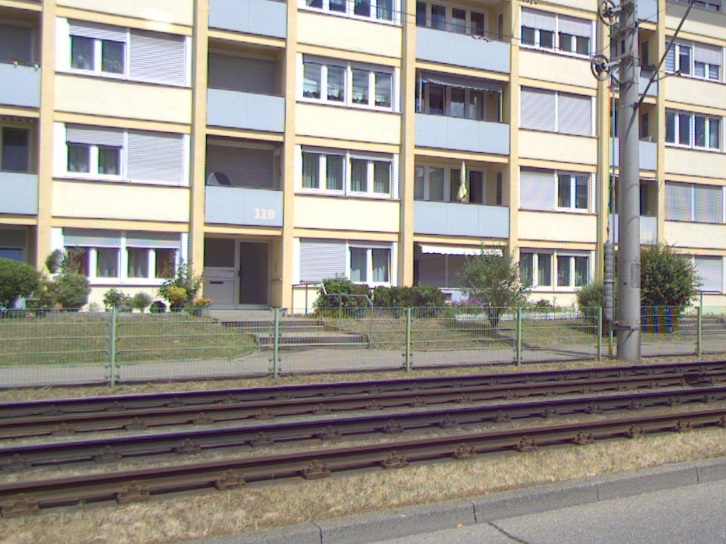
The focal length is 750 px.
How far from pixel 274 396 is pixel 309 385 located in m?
1.80

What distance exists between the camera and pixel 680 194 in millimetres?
27374

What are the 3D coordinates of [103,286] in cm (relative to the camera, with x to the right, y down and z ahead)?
(-659, 37, 1993)

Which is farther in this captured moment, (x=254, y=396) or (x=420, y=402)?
(x=420, y=402)

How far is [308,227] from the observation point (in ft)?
73.2

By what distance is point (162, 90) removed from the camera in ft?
68.9

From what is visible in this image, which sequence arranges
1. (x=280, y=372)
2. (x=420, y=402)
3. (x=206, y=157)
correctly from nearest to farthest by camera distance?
1. (x=420, y=402)
2. (x=280, y=372)
3. (x=206, y=157)

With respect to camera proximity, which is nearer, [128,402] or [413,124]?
[128,402]

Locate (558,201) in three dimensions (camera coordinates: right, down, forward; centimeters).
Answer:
(681, -235, 2546)

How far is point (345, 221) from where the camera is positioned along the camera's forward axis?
22.7 meters

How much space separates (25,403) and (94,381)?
1.50 metres

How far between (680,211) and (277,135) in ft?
50.5

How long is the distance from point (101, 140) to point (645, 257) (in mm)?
15329

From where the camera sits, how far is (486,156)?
83.3ft

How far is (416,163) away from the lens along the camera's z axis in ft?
81.3

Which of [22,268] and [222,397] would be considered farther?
[22,268]

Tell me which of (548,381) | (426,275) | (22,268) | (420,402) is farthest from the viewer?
(426,275)

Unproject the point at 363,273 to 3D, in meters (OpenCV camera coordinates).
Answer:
(0.04, 0.03, 23.23)

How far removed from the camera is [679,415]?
336 inches

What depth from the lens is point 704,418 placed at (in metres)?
8.70

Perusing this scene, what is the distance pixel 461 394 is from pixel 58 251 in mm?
13509

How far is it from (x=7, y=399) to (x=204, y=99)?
508 inches

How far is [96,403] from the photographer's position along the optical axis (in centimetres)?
1012
